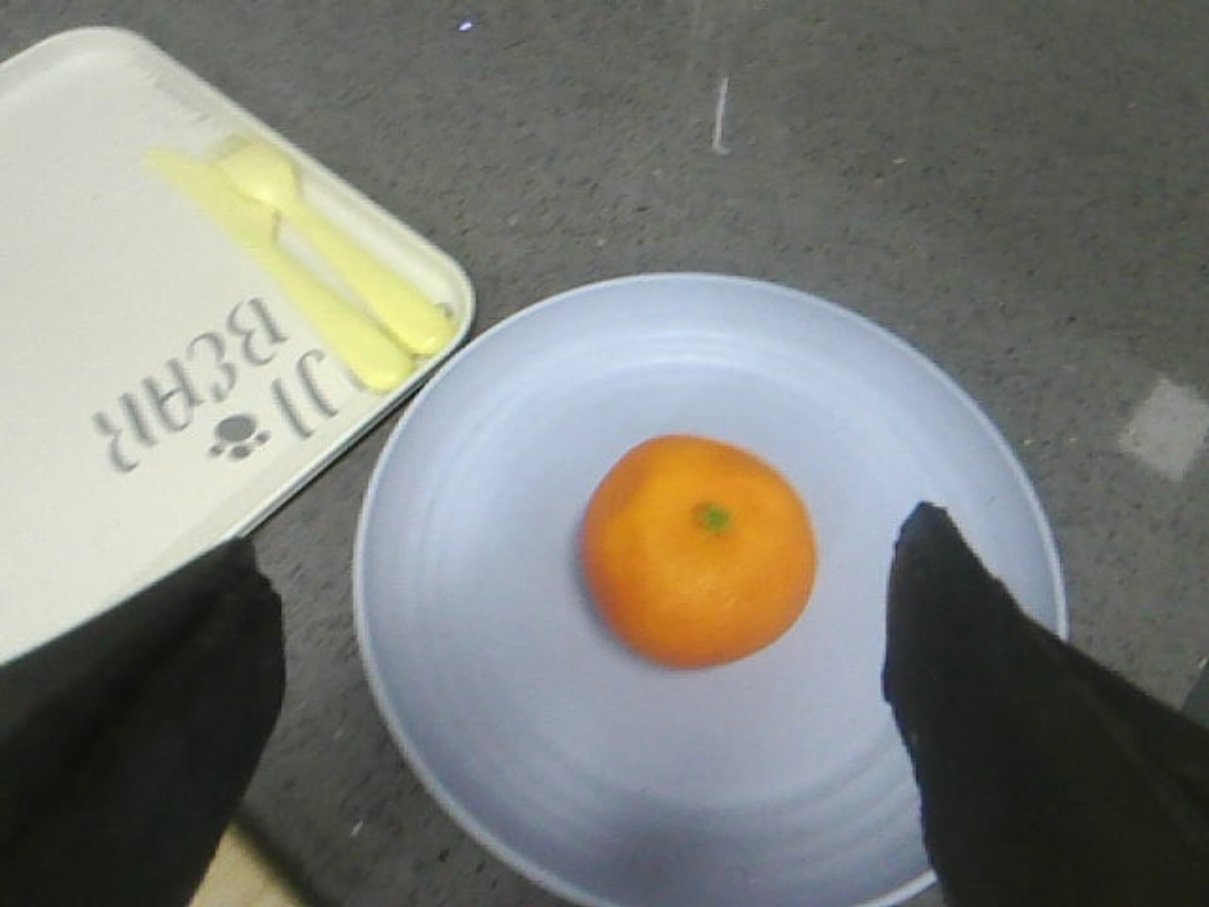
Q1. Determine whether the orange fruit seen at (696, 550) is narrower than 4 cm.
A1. nope

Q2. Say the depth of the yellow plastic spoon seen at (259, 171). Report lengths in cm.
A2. ~40.3 cm

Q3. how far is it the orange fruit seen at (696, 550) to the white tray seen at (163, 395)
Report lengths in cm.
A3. ~21.6 cm

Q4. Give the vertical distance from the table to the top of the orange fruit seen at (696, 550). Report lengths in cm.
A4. ~6.1 cm

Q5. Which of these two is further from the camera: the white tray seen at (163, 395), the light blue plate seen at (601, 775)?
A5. the white tray

